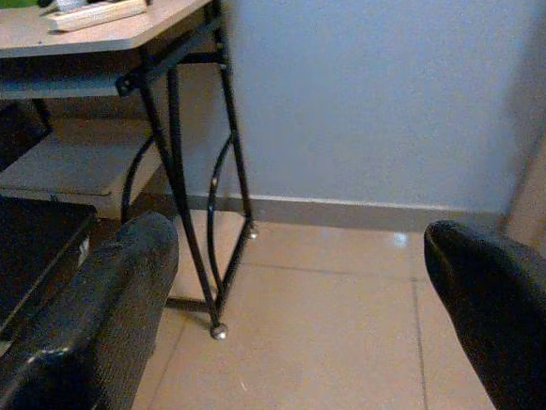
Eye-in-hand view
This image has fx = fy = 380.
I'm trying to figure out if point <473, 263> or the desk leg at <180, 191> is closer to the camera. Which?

point <473, 263>

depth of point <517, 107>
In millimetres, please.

838

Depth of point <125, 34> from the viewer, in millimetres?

467

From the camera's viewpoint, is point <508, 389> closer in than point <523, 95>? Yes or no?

Yes

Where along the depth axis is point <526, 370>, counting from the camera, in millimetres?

66

